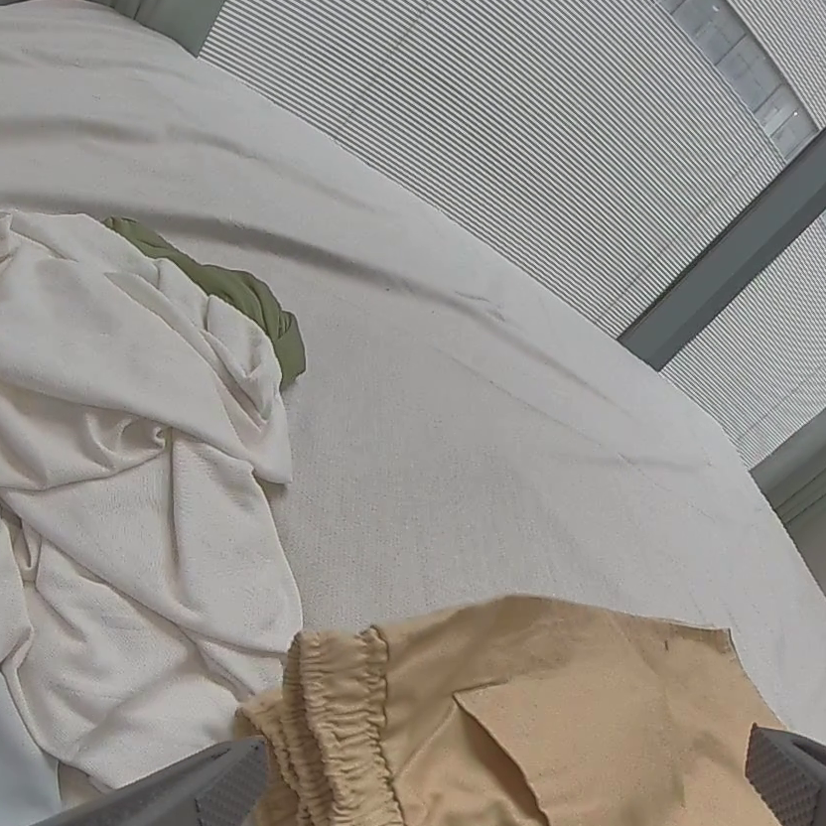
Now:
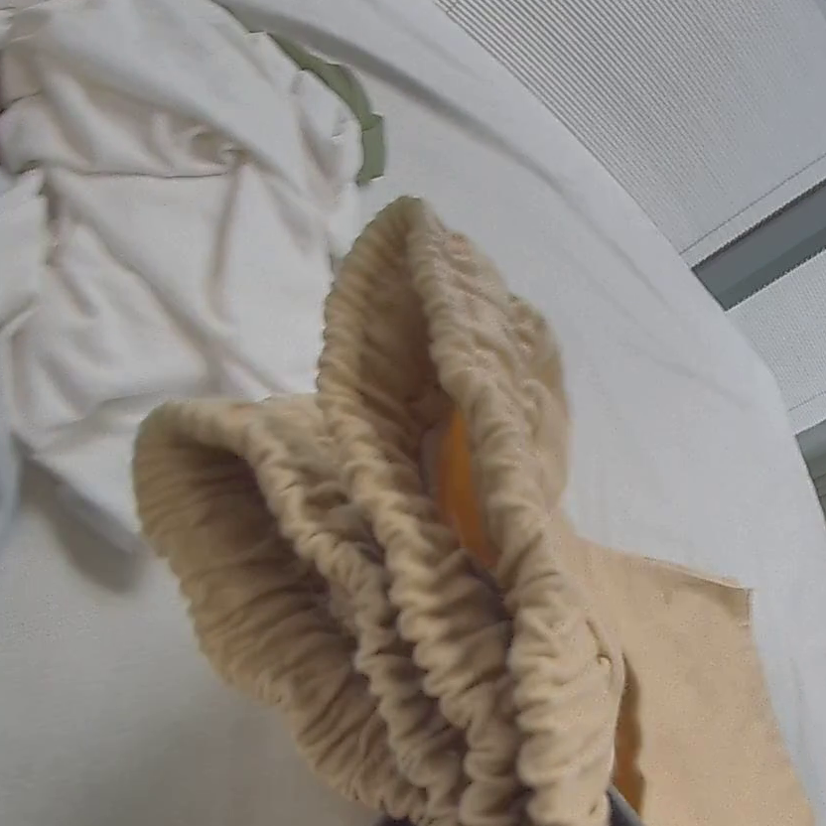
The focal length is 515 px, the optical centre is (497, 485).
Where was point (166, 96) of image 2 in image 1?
[90, 396]
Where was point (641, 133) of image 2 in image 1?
[547, 222]
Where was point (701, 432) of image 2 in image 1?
[654, 516]
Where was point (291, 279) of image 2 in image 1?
[241, 539]
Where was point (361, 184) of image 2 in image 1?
[286, 391]
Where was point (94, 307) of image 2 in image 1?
[82, 630]
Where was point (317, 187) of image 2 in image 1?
[245, 427]
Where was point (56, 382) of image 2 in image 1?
[68, 702]
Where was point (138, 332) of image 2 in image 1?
[123, 637]
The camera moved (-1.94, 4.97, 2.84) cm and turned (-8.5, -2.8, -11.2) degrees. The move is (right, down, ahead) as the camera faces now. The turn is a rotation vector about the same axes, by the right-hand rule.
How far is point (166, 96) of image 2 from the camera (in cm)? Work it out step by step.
Same point in image 1: (90, 396)
Lens distortion: too large to triangulate
Estimated depth ≈ 13.4 cm
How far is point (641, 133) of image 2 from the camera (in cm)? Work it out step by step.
Same point in image 1: (547, 222)
Lens distortion: too large to triangulate
Estimated depth ≈ 102.1 cm
